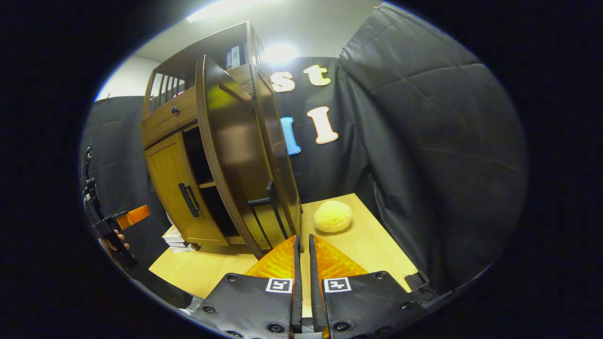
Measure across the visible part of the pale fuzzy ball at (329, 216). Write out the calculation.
True size: about 16.9 cm
Edge pixels: (313, 216), (353, 216)
Size in the image = 353 - 313 = 40 px
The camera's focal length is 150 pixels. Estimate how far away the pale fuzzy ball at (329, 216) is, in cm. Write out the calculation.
Depth = focal length * true size / size in the image = 150 * 16.9 / 40 = 63.4 cm
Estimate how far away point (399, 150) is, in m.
0.721
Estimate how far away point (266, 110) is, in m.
0.428
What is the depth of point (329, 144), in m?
1.132
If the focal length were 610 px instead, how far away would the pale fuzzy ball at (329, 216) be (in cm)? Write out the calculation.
Depth = focal length * true size / size in the image = 610 * 16.9 / 40 = 257.7 cm
